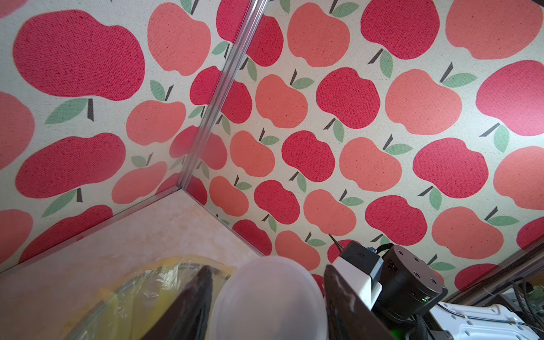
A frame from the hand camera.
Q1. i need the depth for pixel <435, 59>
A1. Around 48.9 cm

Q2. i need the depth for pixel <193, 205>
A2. Around 73.4 cm

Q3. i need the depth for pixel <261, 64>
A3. Around 62.7 cm

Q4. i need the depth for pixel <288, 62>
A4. Around 59.9 cm

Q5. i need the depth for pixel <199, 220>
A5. Around 69.6 cm

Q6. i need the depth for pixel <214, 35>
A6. Around 53.2 cm

